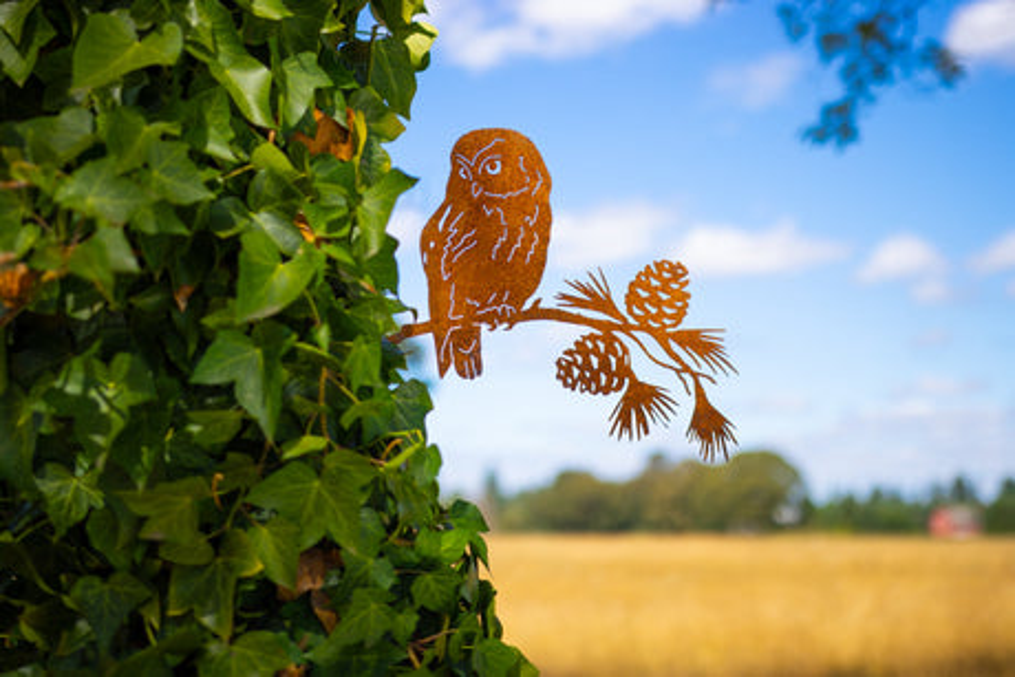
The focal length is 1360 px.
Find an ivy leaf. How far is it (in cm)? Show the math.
Location: (318, 497)
Edge pixels: (248, 497), (365, 497)
Apparent span = 365 - 248 = 117 px
Actual span ≈ 7.0 cm
Depth = focal length * actual span / apparent span = 1360 * 7.0 / 117 = 81.4 cm
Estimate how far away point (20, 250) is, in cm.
77.8
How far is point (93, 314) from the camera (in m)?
0.814
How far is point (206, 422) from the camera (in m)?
0.807
